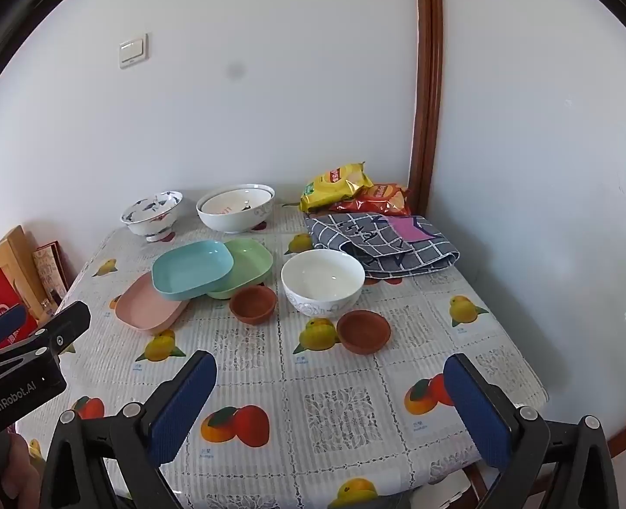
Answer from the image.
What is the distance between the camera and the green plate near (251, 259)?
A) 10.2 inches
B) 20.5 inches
B
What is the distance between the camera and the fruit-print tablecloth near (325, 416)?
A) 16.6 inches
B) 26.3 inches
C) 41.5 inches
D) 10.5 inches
D
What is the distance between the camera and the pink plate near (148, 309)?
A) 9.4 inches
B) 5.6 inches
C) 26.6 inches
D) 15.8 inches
D
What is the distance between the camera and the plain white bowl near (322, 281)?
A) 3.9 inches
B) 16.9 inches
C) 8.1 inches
B
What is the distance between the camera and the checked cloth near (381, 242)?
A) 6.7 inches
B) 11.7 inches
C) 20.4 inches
C
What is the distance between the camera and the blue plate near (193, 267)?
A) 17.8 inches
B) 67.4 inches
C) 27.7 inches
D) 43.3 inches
A
